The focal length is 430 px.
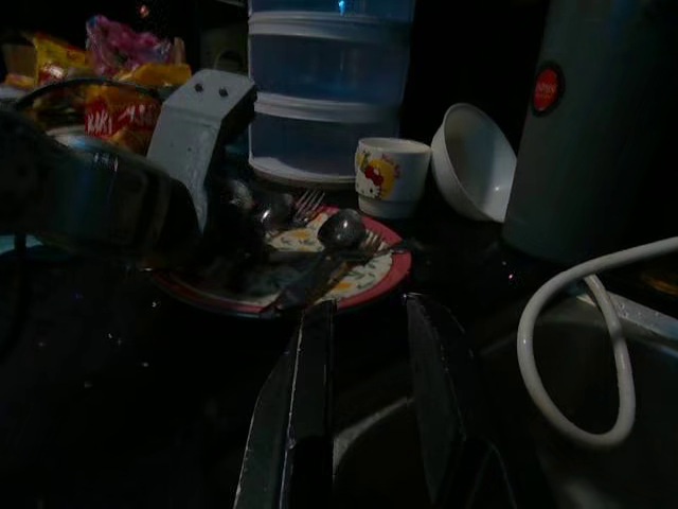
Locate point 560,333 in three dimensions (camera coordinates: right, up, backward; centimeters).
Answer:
(19.4, -7.3, -38.1)

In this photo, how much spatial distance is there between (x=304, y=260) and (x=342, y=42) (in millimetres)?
323

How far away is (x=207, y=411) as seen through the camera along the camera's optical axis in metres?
0.22

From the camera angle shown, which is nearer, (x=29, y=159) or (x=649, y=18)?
(x=29, y=159)

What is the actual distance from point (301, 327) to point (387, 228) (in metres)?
0.32

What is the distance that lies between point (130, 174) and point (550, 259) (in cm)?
37.7

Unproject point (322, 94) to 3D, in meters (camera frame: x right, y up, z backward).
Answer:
(-0.031, 0.213, -0.570)

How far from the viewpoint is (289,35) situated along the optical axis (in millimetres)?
522

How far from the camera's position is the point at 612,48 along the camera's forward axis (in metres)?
0.34

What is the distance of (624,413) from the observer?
13.07 inches

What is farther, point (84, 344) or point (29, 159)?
point (84, 344)

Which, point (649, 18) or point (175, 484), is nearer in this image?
point (175, 484)

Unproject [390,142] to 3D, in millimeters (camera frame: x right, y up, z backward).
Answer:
(55, 134, -518)

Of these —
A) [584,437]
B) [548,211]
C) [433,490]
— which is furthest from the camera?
[548,211]

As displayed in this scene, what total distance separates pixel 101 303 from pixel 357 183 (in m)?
0.30

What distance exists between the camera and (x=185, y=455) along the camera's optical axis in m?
0.19

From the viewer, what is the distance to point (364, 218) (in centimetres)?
42.8

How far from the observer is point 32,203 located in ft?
0.61

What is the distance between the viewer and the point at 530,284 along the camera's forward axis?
15.28 inches

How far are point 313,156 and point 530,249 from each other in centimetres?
31.2

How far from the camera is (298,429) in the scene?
0.07 m

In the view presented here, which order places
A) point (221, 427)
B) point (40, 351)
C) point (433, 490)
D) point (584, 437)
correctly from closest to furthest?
point (433, 490) → point (221, 427) → point (40, 351) → point (584, 437)

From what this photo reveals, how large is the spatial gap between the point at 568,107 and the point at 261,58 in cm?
40.3
